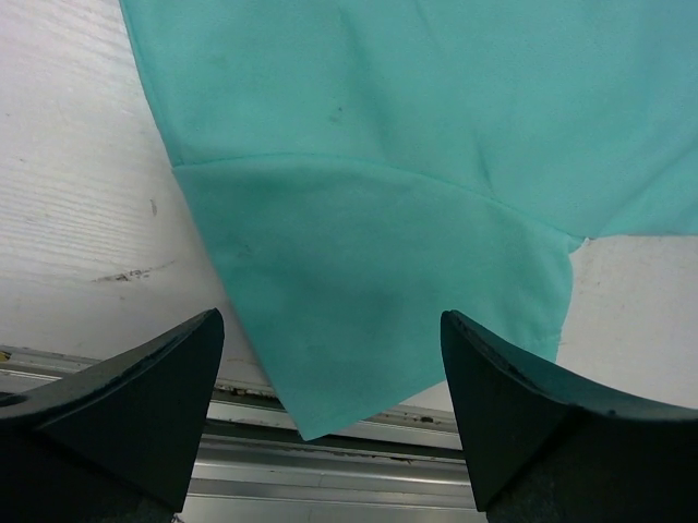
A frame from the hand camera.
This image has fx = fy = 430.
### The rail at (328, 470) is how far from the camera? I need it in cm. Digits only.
21.7

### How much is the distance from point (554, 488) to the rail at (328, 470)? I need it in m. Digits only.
0.169

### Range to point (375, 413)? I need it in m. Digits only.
0.209

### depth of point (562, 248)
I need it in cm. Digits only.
20.8

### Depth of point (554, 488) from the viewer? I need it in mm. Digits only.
67

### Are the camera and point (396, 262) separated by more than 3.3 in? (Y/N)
Y

